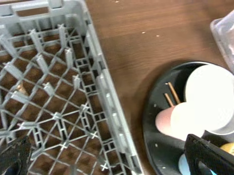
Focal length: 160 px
With respect to the gripper tips, the lateral displacement of the dishwasher rack at x=100, y=84 is 0.7 inches left.
Depth-wise, along the approach, the dishwasher rack at x=100, y=84 lies in front of the fingers by 9.1 inches.
